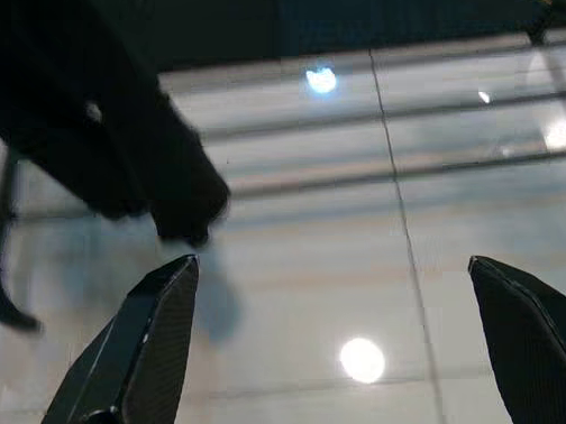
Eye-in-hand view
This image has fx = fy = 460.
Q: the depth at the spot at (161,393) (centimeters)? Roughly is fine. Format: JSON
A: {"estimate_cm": 8}
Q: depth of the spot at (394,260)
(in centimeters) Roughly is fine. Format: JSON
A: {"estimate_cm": 71}
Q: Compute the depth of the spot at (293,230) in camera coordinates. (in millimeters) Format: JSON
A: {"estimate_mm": 757}
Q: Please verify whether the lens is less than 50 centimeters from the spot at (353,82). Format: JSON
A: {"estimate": false}
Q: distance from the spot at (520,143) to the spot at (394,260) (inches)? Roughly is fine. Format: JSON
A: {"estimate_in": 13}
